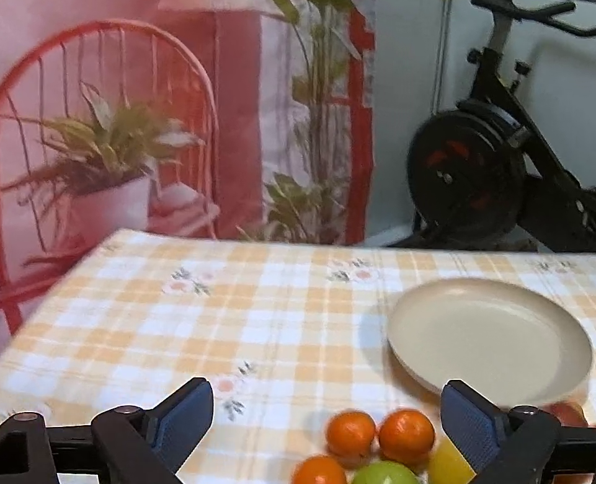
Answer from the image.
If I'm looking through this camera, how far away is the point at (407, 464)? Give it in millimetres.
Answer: 286 mm
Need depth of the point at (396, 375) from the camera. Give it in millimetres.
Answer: 376 mm
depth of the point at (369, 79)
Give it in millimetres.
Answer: 1094 mm
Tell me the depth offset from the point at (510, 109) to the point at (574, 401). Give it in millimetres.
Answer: -954 mm
